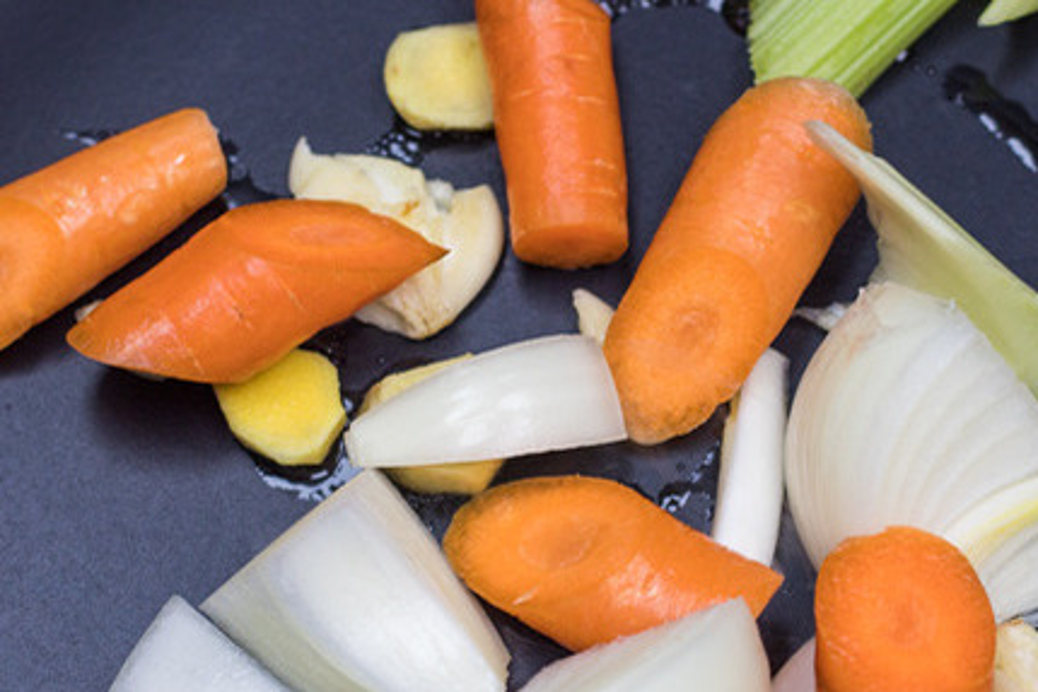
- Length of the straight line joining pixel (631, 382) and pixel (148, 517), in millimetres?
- I'd say 76 mm.
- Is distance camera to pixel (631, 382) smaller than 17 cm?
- nope
